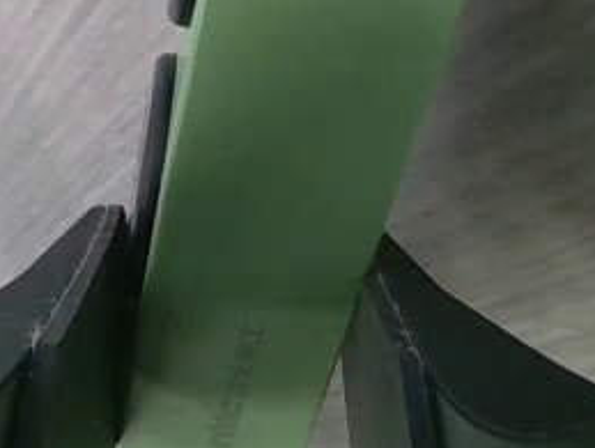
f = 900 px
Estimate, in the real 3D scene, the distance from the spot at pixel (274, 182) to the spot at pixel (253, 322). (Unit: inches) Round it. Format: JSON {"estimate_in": 1}
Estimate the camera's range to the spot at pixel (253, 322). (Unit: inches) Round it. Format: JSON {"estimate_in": 5}
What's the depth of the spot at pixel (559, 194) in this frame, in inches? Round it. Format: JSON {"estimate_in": 6}
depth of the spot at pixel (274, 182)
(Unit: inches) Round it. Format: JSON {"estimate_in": 4}
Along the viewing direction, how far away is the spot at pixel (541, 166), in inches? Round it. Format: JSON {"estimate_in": 6}
